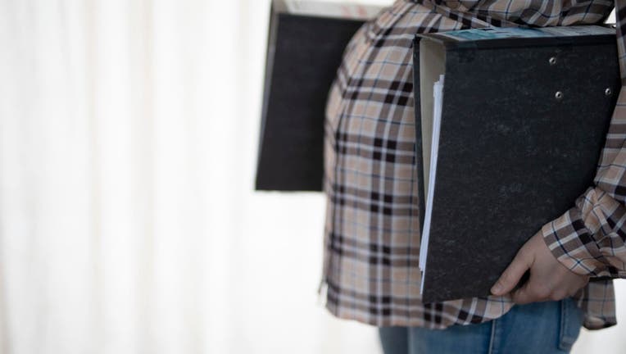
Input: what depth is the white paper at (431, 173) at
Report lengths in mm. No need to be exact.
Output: 1005mm
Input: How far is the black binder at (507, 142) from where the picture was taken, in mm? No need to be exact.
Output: 996mm
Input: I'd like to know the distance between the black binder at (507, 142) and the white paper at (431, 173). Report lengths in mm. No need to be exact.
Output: 88mm
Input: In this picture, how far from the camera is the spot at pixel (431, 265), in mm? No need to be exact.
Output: 1028mm
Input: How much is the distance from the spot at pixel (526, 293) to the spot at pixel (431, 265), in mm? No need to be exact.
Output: 118mm
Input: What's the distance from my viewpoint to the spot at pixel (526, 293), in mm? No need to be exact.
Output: 1050mm
